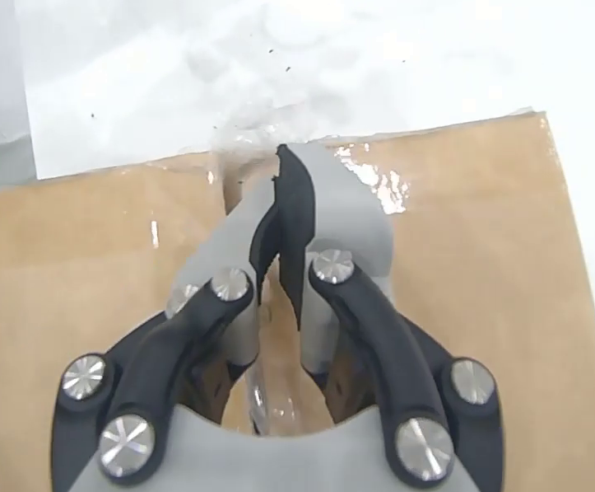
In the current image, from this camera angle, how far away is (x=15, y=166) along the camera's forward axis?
64.6 cm

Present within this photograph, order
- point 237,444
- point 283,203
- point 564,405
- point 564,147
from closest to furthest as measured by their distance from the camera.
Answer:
point 237,444
point 283,203
point 564,405
point 564,147

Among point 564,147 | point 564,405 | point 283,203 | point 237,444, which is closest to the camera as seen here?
point 237,444

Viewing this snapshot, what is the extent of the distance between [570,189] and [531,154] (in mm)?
191

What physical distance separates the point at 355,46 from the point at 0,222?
279mm

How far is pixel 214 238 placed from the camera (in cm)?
10.1

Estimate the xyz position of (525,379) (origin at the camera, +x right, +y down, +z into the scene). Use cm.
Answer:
(7.8, 4.6, 14.2)

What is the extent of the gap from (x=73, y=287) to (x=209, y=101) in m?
0.215

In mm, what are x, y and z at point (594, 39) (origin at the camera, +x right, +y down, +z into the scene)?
(243, -164, 287)

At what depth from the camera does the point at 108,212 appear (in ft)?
0.535

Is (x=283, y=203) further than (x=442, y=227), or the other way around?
(x=442, y=227)

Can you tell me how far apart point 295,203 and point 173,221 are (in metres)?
0.074

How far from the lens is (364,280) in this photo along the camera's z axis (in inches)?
3.51

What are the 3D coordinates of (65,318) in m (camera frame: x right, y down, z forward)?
(-0.096, 0.030, 0.163)

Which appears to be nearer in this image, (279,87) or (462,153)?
(462,153)

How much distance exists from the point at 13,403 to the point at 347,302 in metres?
0.154

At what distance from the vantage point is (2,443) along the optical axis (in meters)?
0.160

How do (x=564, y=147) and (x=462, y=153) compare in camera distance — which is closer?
(x=462, y=153)

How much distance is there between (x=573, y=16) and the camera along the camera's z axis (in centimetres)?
28.8

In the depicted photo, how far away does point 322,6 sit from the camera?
31.3 centimetres

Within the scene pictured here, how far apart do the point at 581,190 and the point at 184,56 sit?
347mm

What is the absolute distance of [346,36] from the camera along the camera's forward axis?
31.1cm

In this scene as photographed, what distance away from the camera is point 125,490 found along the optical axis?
60mm
